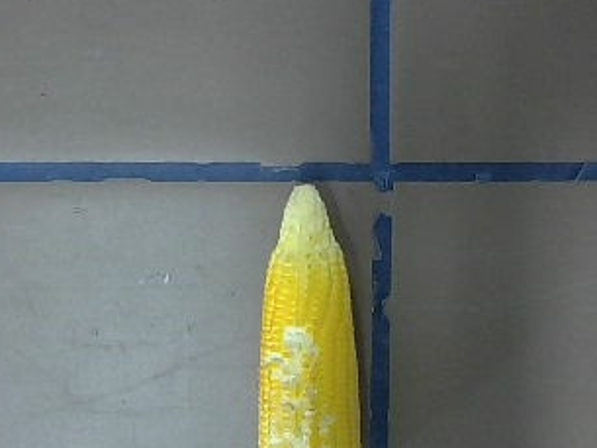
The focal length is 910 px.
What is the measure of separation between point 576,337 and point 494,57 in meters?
0.154

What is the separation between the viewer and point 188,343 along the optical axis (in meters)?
0.482

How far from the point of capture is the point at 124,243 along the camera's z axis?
475mm

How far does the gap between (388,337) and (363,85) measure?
0.134 metres

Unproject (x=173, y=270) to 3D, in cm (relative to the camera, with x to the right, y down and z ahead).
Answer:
(-6.6, 2.5, 47.8)

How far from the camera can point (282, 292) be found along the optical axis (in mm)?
450

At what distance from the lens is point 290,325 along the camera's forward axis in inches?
17.48

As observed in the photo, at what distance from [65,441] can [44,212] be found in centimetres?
12.4

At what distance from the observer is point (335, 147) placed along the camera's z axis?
47.1cm

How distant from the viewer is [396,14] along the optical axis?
46.3 centimetres

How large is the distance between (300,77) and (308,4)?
3.6 cm

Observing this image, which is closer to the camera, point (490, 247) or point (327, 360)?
point (327, 360)

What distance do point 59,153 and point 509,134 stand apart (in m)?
0.233

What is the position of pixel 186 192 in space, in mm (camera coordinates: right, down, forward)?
(-58, -16, 473)

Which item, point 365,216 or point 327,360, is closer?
point 327,360

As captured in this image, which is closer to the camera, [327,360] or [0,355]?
[327,360]

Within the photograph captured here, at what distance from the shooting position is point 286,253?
45.5 centimetres

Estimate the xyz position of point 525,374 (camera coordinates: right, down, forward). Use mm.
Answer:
(122, 81, 486)

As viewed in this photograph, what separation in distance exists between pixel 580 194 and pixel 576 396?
109mm

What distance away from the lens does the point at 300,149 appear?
471 mm

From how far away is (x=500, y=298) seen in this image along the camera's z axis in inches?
18.94
